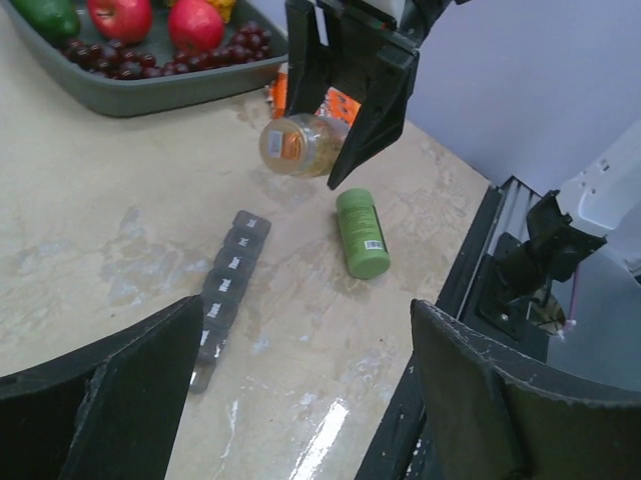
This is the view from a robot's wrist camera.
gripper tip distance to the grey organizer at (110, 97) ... 41.8 cm
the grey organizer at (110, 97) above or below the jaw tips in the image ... above
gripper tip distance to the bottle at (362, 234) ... 31.5 cm
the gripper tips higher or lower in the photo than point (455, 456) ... higher
